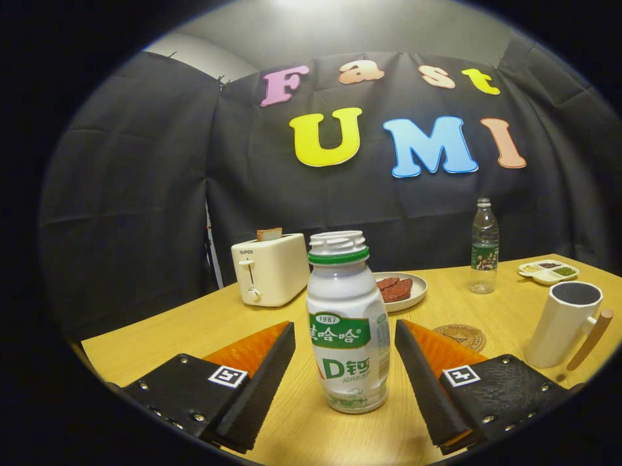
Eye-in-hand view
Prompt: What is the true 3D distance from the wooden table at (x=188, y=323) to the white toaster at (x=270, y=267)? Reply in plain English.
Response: Straight line: 26cm.

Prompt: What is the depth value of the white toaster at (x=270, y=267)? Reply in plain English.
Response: About 44cm from the camera.

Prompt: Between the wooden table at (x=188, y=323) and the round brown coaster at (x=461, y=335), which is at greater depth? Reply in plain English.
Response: The wooden table is further away.

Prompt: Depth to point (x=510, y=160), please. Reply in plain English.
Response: Approximately 53cm.

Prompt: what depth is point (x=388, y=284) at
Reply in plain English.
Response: 47cm or so.

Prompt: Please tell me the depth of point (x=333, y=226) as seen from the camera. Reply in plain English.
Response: Roughly 81cm.

